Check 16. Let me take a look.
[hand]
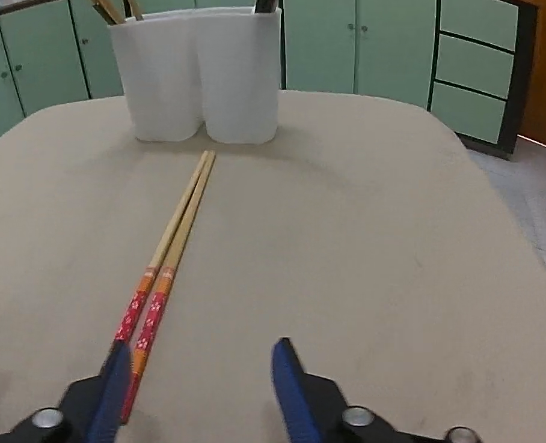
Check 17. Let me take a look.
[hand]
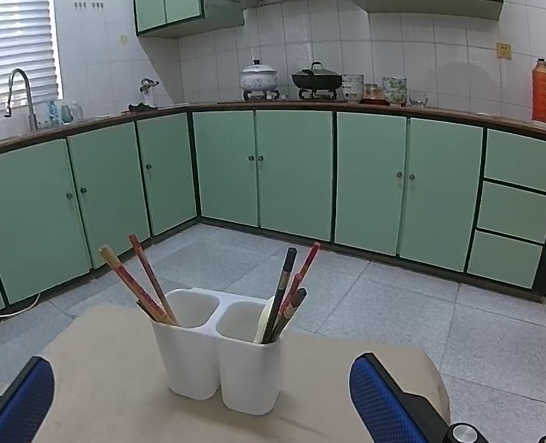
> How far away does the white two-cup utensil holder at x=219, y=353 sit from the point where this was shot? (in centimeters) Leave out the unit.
37.0
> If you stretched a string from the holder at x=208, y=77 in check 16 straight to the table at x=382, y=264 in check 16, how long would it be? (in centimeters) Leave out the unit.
21.2
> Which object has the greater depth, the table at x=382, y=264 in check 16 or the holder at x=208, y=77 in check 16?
holder
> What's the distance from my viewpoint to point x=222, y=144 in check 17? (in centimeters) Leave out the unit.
218.3
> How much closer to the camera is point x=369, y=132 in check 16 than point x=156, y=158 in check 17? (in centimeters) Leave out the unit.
167.7
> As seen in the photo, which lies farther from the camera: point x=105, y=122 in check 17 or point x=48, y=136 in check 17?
point x=105, y=122 in check 17
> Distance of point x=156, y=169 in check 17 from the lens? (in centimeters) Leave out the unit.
205.3
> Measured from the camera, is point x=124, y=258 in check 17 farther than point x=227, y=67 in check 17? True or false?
False.
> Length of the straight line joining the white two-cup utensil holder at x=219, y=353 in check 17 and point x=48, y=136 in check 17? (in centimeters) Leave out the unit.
149.7
